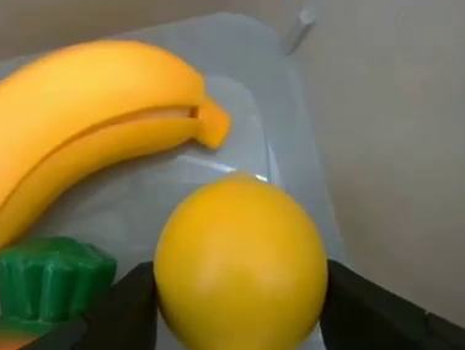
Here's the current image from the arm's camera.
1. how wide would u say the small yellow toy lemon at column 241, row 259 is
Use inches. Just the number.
1.6
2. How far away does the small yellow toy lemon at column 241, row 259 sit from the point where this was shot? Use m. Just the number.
0.082
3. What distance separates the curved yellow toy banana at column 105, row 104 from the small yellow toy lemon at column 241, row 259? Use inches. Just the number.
2.1
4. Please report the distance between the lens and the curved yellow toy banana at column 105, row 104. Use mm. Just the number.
101
